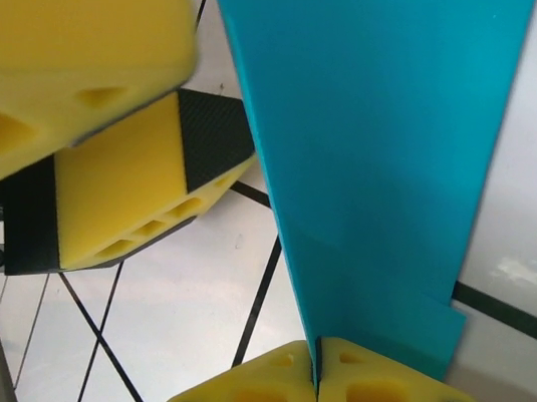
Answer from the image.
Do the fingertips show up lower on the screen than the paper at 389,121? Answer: yes
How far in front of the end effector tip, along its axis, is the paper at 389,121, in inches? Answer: approx. 0.7 inches
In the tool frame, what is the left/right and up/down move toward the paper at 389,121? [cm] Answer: right by 1.5 centimetres and up by 5.2 centimetres
